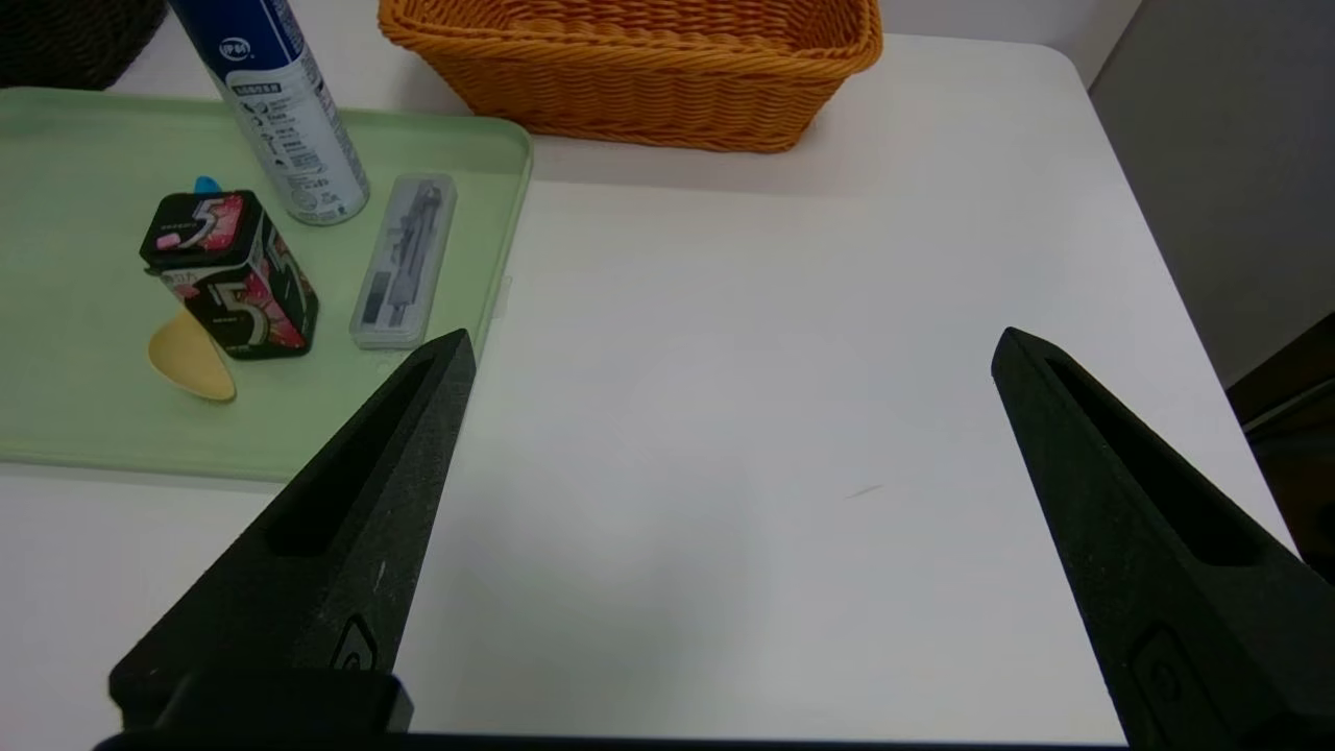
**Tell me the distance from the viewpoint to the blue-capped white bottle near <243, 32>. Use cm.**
30.7

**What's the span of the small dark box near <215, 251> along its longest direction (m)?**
0.085

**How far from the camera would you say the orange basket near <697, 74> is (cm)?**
38.5

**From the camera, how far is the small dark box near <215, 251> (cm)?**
28.7

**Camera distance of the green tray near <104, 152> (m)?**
0.436

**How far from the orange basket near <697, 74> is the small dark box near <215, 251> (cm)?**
26.0

